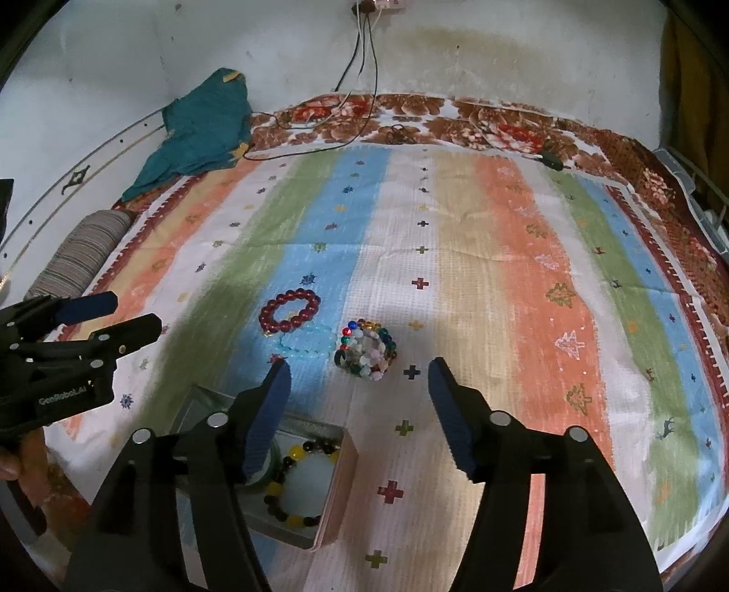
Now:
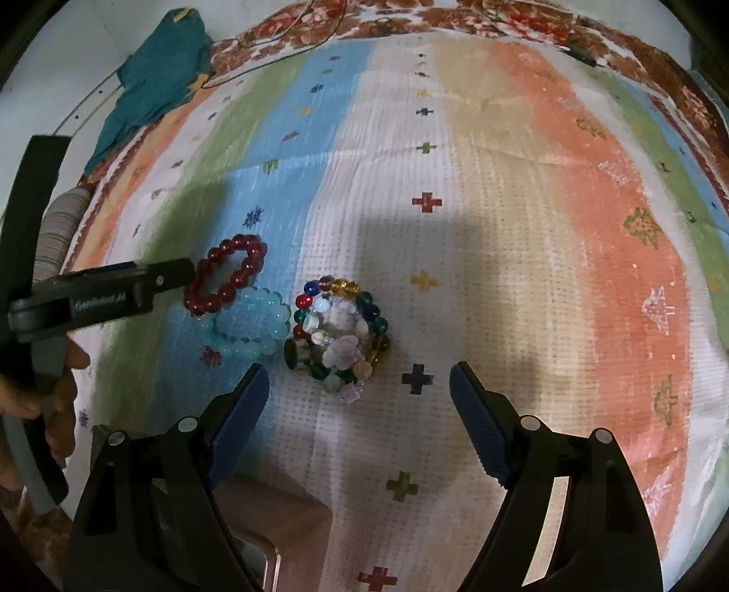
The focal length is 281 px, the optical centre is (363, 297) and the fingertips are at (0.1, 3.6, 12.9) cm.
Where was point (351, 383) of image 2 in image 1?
[377, 371]
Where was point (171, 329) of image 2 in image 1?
[244, 340]
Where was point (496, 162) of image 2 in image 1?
[463, 260]
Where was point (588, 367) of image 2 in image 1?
[513, 374]
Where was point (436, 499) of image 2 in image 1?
[424, 432]
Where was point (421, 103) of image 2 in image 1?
[421, 216]
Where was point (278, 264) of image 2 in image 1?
[329, 310]
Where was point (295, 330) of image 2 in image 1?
[341, 347]
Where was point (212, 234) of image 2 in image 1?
[276, 284]
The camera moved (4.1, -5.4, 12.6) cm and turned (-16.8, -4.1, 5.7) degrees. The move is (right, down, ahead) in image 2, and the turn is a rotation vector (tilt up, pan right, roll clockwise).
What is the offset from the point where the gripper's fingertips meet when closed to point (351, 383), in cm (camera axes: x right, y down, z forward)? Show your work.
Match in image 1: (377, 371)
Lens distortion: small
With the camera's turn undone = (377, 371) rotated by (16.8, 4.1, -5.7) degrees = (400, 285)
Disparity in y = 285 - 383 = -98 px
Pixels from centre = 285 - 297 = -12 px
Depth = (focal length · move down - pixels from centre · move ahead) / disparity = (281 · (-5.4) - (-12) · 12.6) / (-98) = (-1517.4 - (-151.2)) / (-98) = -1366.2 / (-98) = 13.9 cm
Right of the camera = (x - centre x) · depth / focal length = (351 - 363) · 13.9 / 281 = -0.6 cm
Down from the camera = (y - centre y) · depth / focal length = (383 - 297) · 13.9 / 281 = 4.3 cm
From the fingertips = (right, down, depth) - fingertips = (-0.6, 4.3, 13.9) - (0.1, 3.6, 12.9) = (-0.7, 0.7, 1.0) cm
Between the fingers? maybe
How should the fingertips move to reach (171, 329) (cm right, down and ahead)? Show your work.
Match in image 1: (244, 340)
Lens distortion: too large to triangulate
Estimated depth ≈ 18.8 cm
Right of the camera ≈ -15.6 cm
Down from the camera ≈ 2.5 cm
From the fingertips = (right, down, depth) - fingertips = (-15.6, 2.5, 18.8) - (0.1, 3.6, 12.9) = (-15.7, -1.1, 5.9) cm
Between the fingers? no
